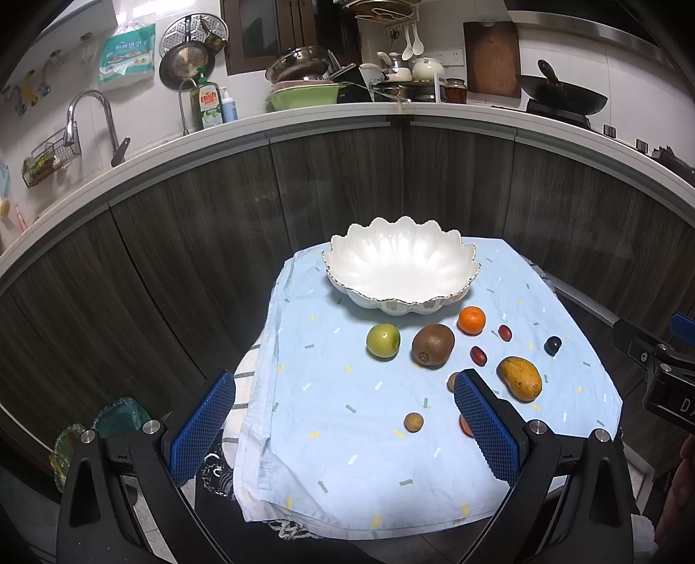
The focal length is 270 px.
<question>Can you see whether the point at (150,200) or the point at (535,372) is farther from the camera?</question>
<answer>the point at (150,200)</answer>
<question>distance from camera to the point at (263,265)?</question>
<answer>about 68.1 centimetres</answer>
<question>How far away from the viewer does the point at (245,414) sit?</question>
<answer>about 30.9 centimetres</answer>
